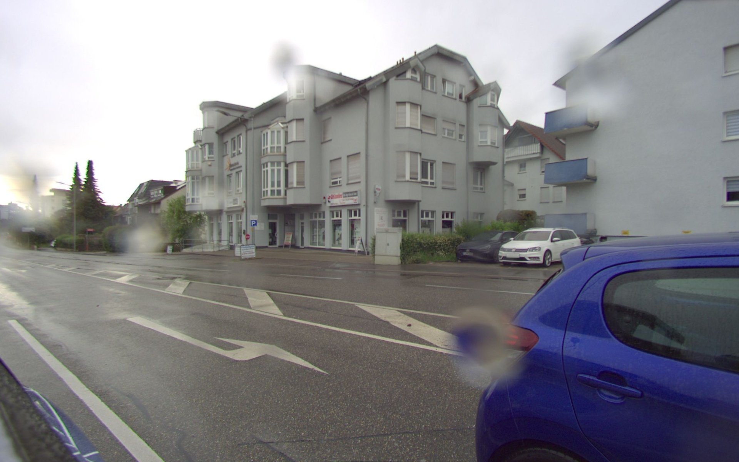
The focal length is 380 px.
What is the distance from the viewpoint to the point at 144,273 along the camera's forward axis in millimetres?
15791

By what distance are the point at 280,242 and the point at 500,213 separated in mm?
16520

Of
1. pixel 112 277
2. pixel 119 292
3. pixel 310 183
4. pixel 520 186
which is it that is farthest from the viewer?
pixel 520 186

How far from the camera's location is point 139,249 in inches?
1483

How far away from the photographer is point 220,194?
107ft

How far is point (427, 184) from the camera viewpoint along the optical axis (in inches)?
1053

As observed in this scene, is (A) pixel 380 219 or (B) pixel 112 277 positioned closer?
(B) pixel 112 277

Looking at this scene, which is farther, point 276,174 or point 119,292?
point 276,174

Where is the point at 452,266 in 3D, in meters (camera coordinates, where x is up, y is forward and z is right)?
(-1.46, 15.92, 3.68)

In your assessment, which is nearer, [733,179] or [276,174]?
[733,179]

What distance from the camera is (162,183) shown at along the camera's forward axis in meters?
73.2

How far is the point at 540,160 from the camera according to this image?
125ft

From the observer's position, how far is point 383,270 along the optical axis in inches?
647

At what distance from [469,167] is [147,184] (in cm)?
6797

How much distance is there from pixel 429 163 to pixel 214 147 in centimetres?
1872

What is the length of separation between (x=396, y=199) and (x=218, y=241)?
19.6m

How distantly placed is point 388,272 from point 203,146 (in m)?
25.6

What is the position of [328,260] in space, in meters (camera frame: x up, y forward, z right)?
(-1.57, 20.05, -1.86)

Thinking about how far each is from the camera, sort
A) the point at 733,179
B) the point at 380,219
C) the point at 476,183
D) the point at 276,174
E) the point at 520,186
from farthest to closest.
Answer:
1. the point at 520,186
2. the point at 476,183
3. the point at 276,174
4. the point at 380,219
5. the point at 733,179

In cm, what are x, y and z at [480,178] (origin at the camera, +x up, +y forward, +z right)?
(375, 2897, 880)

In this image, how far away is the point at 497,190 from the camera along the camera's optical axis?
2963 centimetres

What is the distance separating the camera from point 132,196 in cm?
7780

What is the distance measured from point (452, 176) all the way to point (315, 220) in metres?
9.98
